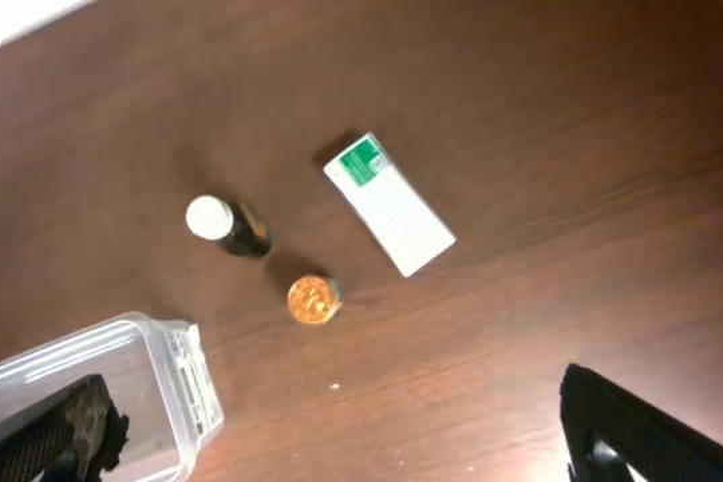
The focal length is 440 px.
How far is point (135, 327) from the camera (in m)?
0.35
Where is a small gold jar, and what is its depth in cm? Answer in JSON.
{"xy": [312, 300], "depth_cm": 36.4}
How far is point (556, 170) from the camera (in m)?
0.40
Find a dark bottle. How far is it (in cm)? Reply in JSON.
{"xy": [229, 224], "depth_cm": 31.9}
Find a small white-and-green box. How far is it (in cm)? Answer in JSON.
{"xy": [388, 202], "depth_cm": 38.6}
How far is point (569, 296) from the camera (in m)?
0.38
